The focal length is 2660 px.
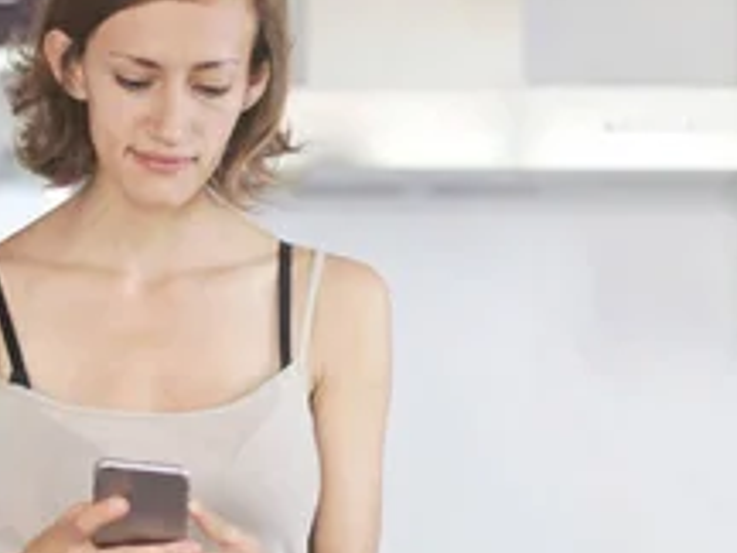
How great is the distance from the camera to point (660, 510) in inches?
179

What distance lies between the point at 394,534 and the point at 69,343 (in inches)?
88.2

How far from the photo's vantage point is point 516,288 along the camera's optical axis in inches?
180

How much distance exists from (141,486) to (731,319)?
2.65m

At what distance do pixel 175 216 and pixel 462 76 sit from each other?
5.83 feet

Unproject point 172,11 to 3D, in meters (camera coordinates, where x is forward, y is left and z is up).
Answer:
(2.32, 0.17, 0.23)

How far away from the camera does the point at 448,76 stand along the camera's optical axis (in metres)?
4.15

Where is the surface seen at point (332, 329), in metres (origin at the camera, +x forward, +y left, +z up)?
(2.39, 0.03, -0.05)

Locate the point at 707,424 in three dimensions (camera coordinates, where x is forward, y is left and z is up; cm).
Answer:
(456, -58, -25)

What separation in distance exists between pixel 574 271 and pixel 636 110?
530 mm

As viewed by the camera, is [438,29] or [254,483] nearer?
[254,483]

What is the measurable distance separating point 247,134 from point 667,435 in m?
2.21

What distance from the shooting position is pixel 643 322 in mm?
4568

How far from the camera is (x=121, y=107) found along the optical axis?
2327 millimetres

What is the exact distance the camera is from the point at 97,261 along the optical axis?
7.83 ft

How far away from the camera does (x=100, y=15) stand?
2.33m

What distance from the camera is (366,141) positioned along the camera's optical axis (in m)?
4.08

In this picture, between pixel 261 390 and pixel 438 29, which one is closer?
pixel 261 390

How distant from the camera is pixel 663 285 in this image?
457cm

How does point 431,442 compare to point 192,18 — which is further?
point 431,442

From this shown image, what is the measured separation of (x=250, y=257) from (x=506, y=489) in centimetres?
217
